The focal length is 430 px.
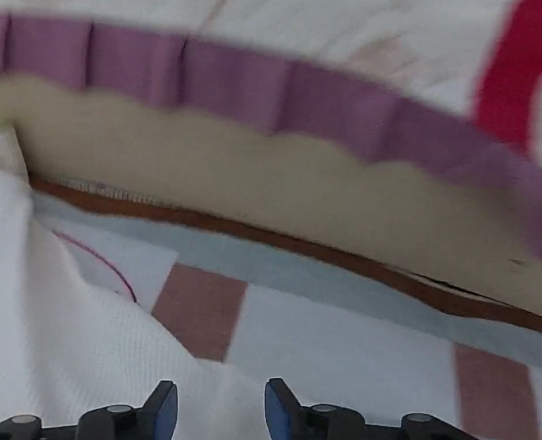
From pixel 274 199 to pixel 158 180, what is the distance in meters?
0.076

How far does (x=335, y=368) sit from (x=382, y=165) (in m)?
0.115

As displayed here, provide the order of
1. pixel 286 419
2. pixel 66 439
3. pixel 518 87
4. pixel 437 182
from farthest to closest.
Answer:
1. pixel 437 182
2. pixel 518 87
3. pixel 286 419
4. pixel 66 439

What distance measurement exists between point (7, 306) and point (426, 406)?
0.663ft

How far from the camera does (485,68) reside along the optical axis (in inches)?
7.51

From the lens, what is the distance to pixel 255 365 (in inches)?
7.21

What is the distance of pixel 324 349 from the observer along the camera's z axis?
199 mm

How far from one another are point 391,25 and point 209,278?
6.26 inches

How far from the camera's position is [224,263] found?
22.9 centimetres

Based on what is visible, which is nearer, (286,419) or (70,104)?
(286,419)

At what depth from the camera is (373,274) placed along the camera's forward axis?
0.818ft

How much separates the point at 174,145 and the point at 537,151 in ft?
0.698

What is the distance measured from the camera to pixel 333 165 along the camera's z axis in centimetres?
24.6

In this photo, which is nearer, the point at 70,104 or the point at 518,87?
the point at 518,87

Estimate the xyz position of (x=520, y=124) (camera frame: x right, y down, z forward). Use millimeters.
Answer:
(134, -56, 201)

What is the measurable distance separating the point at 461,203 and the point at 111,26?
223 mm

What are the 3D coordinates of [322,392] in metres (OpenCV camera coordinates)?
(0.024, 0.075, 0.180)

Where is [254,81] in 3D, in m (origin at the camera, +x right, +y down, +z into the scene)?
(-0.007, -0.075, 0.224)

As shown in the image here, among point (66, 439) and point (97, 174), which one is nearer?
point (66, 439)

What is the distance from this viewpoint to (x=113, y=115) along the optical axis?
0.821 feet

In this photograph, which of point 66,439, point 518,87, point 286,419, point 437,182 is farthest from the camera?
point 437,182

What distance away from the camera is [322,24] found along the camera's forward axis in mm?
200

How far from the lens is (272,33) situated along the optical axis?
20.7 cm
